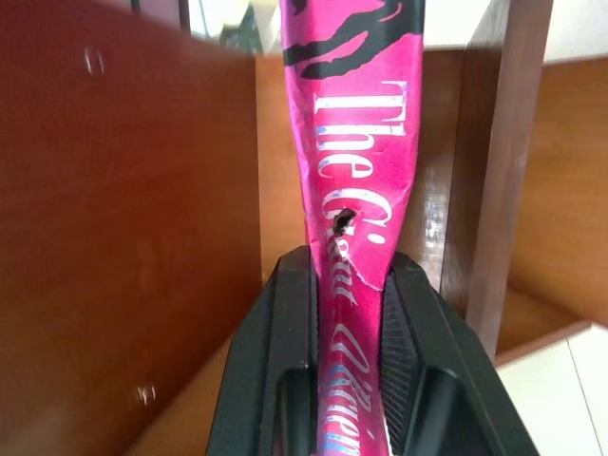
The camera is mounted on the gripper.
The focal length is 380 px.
Query: Assess if point [10, 333] is at a larger distance from the camera than point [388, 198].
Result: Yes.
Query: What is the direct line distance between the pink cover at [356, 124] and point [388, 198]?
Result: My estimate is 1.5 centimetres.
Query: Need depth of the pink cover at [356, 124] from the camera.
Result: 7.0 centimetres or so.
Query: Estimate the camera's range to point [281, 338].
Result: Around 6.3 centimetres.
Query: Is it more than 6 centimetres from the camera to point [41, 128]?
Result: Yes.
Query: Tell me the distance between the camera and point [453, 332].
Result: Close to 6.6 centimetres.
Query: At what distance from the camera does point [237, 369] appear?
Result: It's roughly 6.1 centimetres from the lens.
